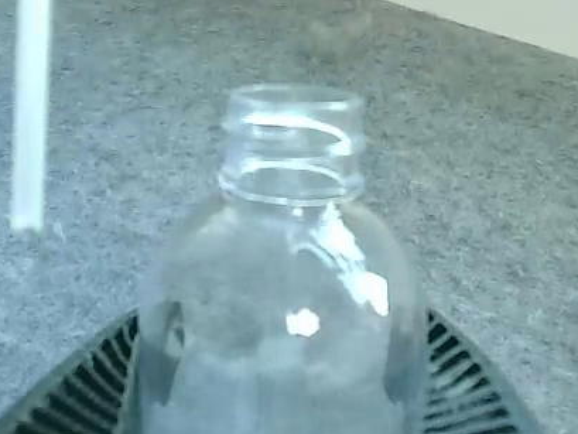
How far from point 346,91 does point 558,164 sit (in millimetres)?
119

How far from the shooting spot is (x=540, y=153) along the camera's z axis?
34.0cm

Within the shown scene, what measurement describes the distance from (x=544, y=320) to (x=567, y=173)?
10.2 cm

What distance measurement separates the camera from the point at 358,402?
0.325 feet

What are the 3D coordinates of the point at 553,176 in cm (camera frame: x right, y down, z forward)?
(13.1, -2.1, 32.7)

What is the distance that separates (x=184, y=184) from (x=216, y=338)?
0.680 ft

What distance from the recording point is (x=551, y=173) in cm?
32.8

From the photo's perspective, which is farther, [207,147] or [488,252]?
[207,147]

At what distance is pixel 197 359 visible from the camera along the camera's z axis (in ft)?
0.324

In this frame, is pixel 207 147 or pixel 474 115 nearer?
pixel 207 147

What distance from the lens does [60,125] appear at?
1.066ft

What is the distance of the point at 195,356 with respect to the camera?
0.325ft

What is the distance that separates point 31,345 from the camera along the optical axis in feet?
0.746

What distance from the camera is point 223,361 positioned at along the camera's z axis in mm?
98

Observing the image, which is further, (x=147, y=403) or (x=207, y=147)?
(x=207, y=147)

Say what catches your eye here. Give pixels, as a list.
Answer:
- dip tube (34,37)
- clear bottle (280,320)

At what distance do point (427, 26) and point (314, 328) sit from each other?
1.255 feet

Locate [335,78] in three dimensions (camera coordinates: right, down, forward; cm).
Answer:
(2.8, -8.3, 38.1)
